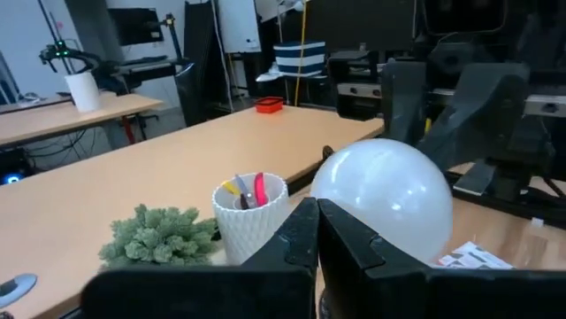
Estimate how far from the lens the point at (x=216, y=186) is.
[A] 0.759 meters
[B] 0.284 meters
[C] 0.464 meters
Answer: [A]
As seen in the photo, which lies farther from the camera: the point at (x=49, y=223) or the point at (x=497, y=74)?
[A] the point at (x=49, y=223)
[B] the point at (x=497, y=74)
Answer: [A]
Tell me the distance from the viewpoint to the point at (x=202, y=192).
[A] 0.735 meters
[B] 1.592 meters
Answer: [A]
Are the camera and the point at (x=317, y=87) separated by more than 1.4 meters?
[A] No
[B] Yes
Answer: [B]
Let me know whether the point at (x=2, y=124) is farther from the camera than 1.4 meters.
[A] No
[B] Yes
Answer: [B]
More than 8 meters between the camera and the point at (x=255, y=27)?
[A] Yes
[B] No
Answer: [B]
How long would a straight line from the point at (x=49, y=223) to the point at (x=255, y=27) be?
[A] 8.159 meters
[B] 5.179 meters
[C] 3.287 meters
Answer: [C]
